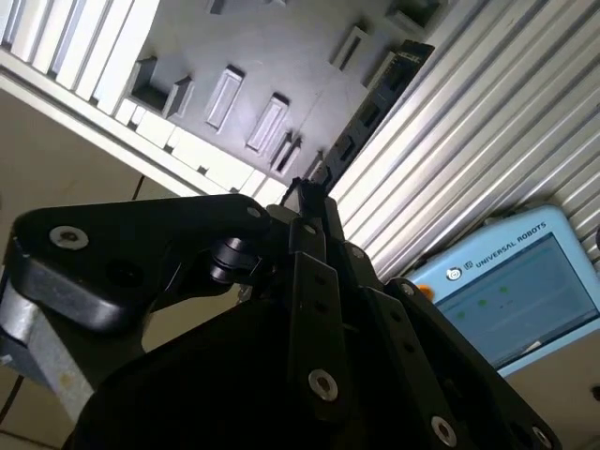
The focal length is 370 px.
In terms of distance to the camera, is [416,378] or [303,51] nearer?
[416,378]

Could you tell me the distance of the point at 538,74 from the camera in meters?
0.340

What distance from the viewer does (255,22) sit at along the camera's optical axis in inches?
12.36

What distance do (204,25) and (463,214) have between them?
1.055 ft

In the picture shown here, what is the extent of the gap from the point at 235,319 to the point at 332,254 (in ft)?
0.173

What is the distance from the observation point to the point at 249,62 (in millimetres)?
329

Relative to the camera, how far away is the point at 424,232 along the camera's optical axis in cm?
42.1

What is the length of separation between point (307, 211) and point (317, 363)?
80 millimetres

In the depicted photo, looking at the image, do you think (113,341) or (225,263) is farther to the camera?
(225,263)

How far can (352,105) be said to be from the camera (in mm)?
346

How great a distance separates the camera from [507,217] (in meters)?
0.381

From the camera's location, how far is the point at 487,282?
41.3 cm

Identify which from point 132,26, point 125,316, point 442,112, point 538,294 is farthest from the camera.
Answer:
point 538,294

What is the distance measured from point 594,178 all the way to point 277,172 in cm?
33.8

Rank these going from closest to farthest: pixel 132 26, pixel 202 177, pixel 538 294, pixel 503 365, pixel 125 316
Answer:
pixel 125 316, pixel 132 26, pixel 202 177, pixel 538 294, pixel 503 365

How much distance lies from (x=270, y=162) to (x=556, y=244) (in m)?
0.313

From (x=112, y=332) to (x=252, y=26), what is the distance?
31.2 cm

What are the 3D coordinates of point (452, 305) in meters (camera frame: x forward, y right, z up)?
(0.428, 0.178, -0.094)

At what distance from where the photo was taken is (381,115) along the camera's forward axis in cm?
14.3

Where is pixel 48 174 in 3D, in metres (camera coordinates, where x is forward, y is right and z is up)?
(0.390, -0.266, 0.053)

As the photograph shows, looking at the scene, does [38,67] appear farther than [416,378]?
Yes

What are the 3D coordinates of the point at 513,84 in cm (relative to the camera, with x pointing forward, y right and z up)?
(34.5, 20.2, 13.1)

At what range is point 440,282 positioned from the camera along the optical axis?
1.332 feet
